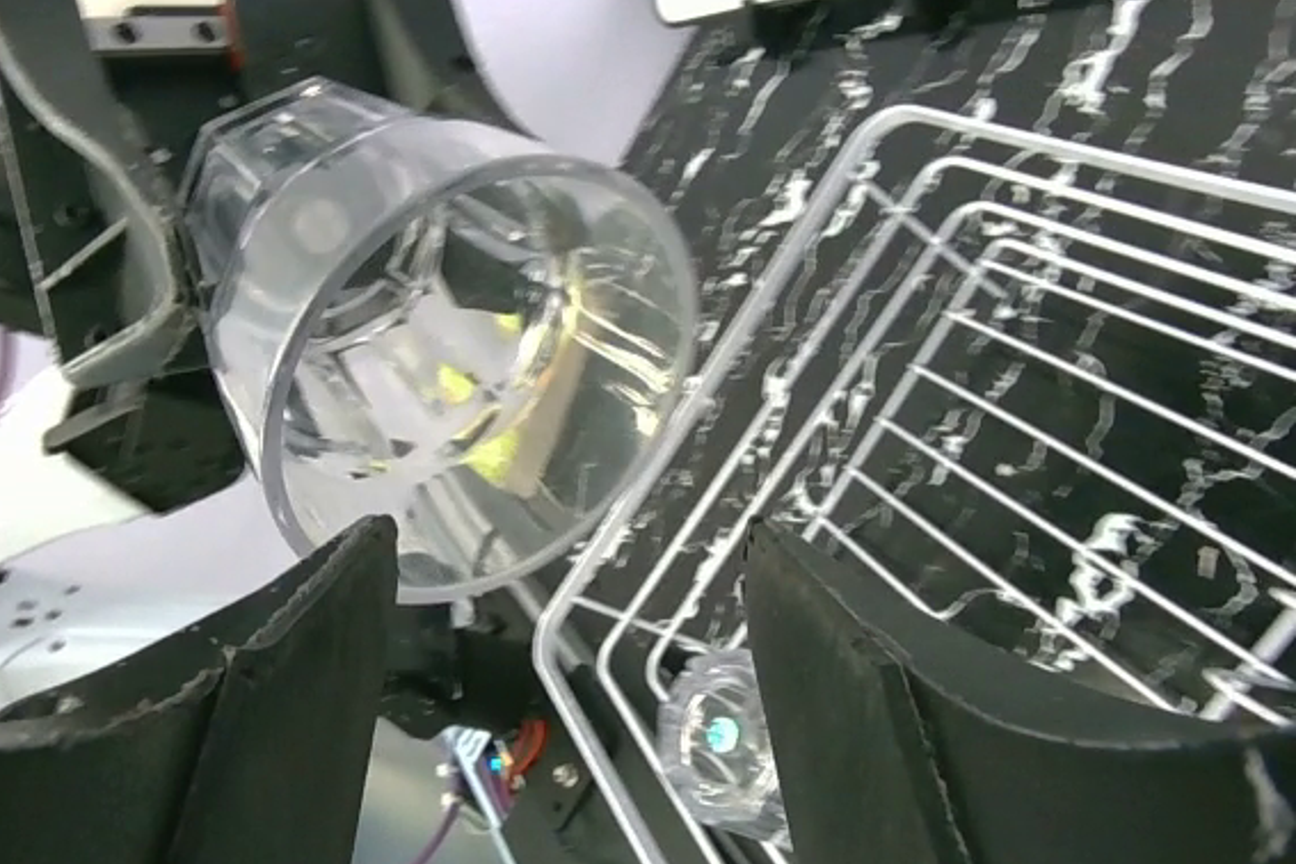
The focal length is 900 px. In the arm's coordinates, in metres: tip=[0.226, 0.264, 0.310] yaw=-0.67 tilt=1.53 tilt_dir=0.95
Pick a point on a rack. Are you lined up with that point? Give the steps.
Rack: pixel (1013, 341)
Where the gripper would land, going straight down: (1222, 807)
Error right in the image ≈ -0.006 m
Error up in the image ≈ 0.212 m
Image right, in the arm's axes = (cos(yaw), sin(yaw)) = (cos(-0.67), sin(-0.67)) = (0.784, -0.621)
Image up, in the arm's axes = (-sin(yaw), cos(yaw)) = (0.621, 0.784)
Move = error right × image right + error up × image up = -0.006 × (0.784, -0.621) + 0.212 × (0.621, 0.784) = (0.127, 0.170) m
Goal = tip + move = (0.226, 0.264) + (0.127, 0.170) = (0.353, 0.434) m
Distance to move = √(0.127² + 0.170²) = 0.212 m
Lined up (within 0.02 m)? 0.212 ≥ 0.02, so no
